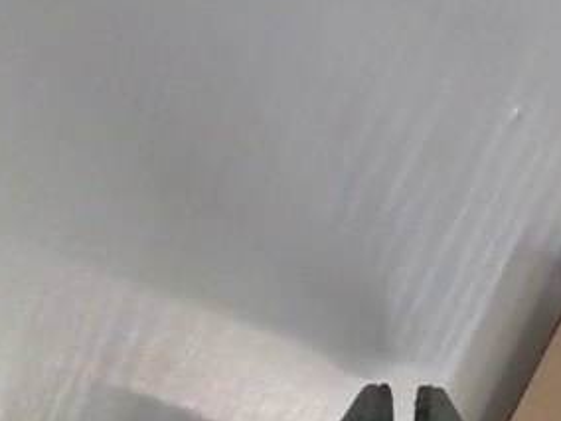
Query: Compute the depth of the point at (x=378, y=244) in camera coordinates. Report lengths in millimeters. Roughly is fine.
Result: approx. 143 millimeters
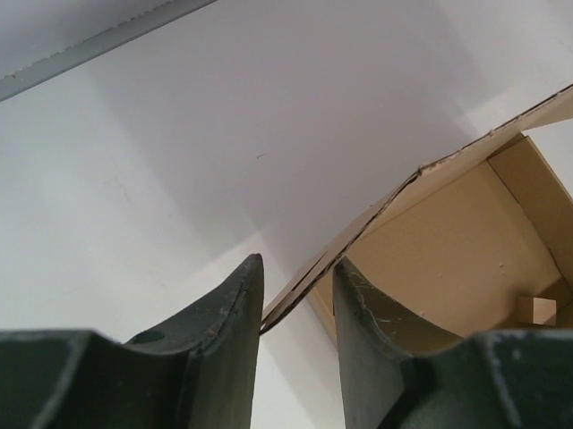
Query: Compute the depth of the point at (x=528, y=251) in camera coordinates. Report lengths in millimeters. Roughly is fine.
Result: approx. 405 millimeters
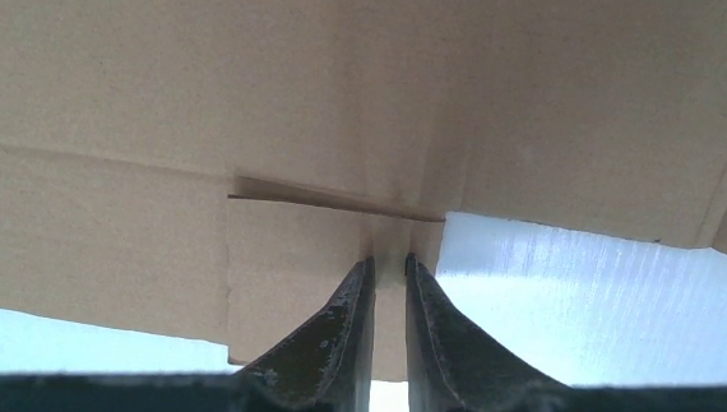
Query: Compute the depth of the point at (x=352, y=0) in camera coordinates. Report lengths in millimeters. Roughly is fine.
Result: approx. 120 millimeters
